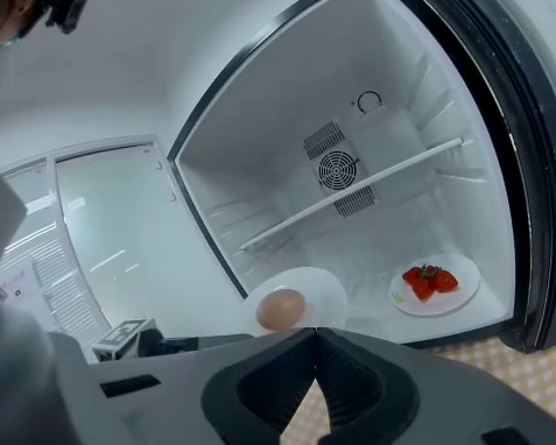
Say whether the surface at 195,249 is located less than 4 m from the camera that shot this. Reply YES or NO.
YES
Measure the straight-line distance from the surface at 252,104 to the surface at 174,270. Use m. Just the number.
1.437
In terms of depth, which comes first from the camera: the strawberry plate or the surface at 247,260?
strawberry plate
